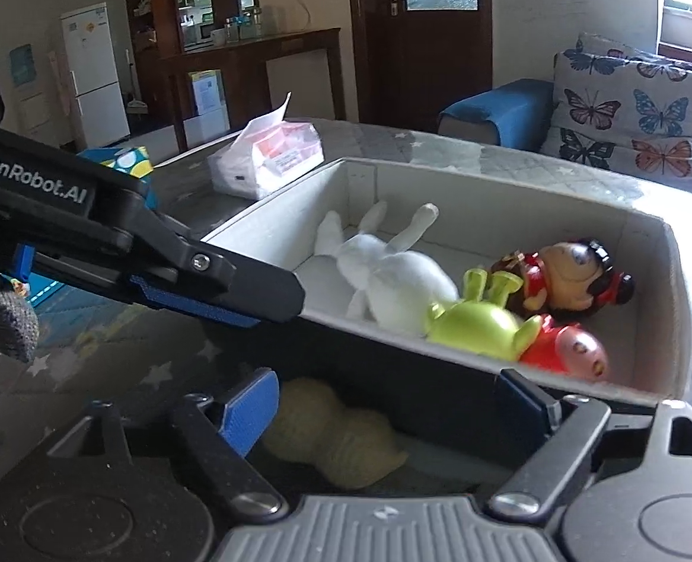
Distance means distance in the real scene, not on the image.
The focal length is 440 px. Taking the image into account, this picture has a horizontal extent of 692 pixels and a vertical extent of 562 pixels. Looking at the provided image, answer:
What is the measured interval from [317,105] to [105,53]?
249.5cm

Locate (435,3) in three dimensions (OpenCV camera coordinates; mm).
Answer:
(488, -1604, 2154)

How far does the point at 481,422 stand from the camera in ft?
0.61

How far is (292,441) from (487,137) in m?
1.23

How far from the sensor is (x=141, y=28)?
148.46 inches

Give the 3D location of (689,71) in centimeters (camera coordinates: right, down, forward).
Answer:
(117.1, -72.7, 105.0)

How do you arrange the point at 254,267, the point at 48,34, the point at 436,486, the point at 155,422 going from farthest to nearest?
the point at 48,34 > the point at 436,486 > the point at 254,267 > the point at 155,422

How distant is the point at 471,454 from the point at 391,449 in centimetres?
4.6

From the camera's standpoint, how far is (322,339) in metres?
0.21

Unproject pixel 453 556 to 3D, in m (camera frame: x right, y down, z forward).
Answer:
(0.013, 0.034, 0.046)

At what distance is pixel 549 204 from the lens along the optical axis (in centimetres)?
29.9

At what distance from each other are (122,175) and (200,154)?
2.148 feet

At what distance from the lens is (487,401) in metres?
0.18

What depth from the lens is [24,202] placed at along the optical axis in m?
0.09

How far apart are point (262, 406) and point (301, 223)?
0.26 metres

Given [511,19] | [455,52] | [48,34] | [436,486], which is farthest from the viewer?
[48,34]

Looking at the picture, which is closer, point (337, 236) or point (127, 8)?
point (337, 236)

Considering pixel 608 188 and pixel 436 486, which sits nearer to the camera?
pixel 436 486

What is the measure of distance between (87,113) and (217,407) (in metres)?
4.48

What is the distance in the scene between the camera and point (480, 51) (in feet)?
6.09

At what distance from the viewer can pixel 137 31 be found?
3805 mm

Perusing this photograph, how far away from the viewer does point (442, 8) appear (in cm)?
213.9

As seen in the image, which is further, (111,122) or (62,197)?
(111,122)
